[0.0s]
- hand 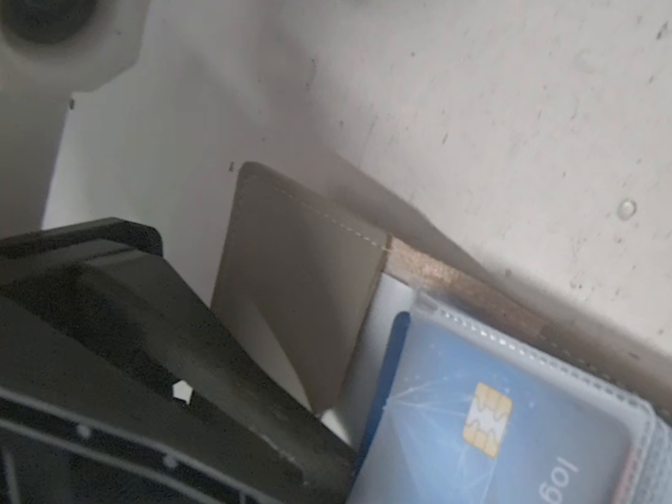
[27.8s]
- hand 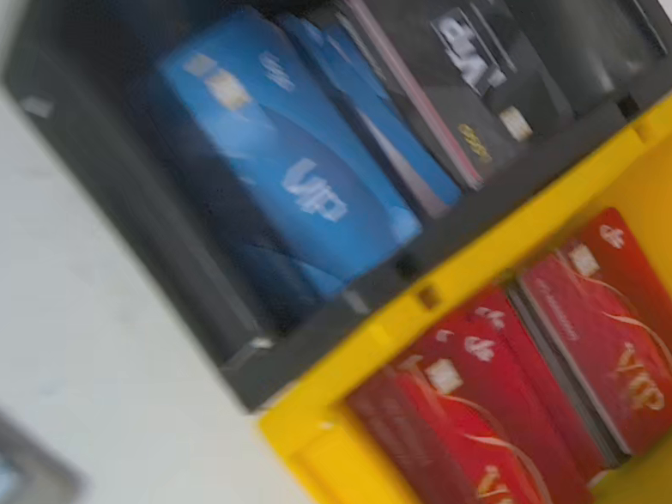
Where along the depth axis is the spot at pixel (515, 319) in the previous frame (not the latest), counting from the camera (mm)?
105
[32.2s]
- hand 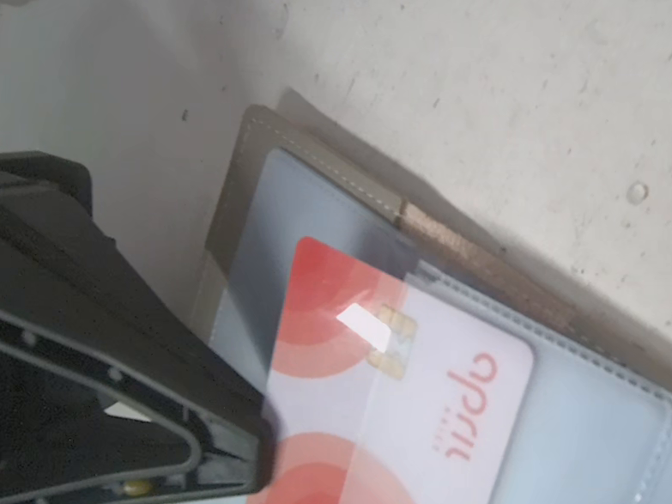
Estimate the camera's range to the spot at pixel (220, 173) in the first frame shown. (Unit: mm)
212
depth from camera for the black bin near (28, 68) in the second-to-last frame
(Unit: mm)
197
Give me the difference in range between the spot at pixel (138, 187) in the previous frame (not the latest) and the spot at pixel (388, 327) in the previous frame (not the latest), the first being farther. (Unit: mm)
44
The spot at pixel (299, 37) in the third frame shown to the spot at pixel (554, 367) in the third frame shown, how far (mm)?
105
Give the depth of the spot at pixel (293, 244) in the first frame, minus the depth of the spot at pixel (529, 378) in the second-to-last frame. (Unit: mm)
-57
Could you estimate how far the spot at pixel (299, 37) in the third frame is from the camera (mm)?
156
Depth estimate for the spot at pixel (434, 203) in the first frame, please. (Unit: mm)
128
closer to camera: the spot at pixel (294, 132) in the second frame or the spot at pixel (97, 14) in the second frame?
spot at pixel (97, 14) in the second frame
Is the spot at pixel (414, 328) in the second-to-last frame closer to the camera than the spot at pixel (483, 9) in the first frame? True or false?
false
